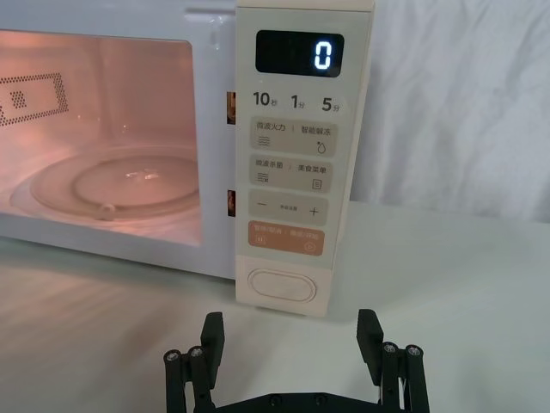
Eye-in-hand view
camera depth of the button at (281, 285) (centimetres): 28
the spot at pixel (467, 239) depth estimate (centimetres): 45
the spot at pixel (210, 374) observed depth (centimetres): 14
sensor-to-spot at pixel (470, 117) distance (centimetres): 54
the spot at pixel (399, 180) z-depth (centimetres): 60
